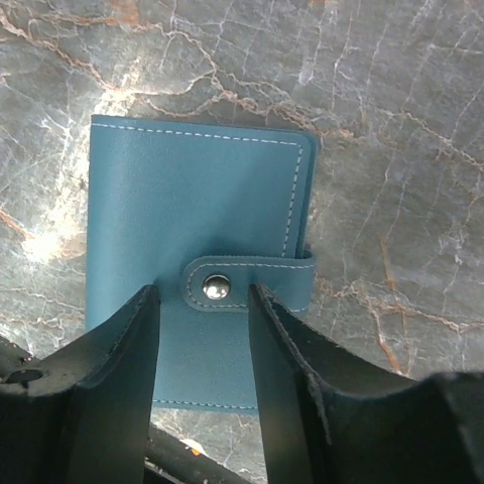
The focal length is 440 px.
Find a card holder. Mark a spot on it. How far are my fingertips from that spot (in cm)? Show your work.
Where the fingertips would meet: pixel (204, 293), depth ≈ 14.9 cm
Card holder: pixel (199, 187), depth ≈ 14.9 cm
Forward = object depth - fingertip depth = 14.9 - 14.9 = 0.0 cm
Right of the fingertips ≈ -0.2 cm
Down from the fingertips ≈ -3.6 cm
Total distance = √(forward² + right² + down²) = √(0.0² + (-0.2)² + (-3.6)²) = 3.6 cm
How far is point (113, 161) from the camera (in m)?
0.152
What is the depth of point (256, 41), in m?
0.147
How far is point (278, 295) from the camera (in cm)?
15.3
